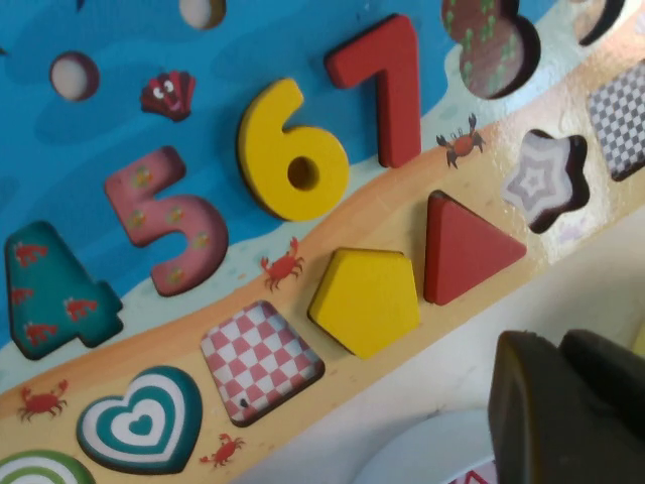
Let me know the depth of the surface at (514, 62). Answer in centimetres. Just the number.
19.8
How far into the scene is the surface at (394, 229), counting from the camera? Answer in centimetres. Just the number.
19.5
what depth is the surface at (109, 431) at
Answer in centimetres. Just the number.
18.8
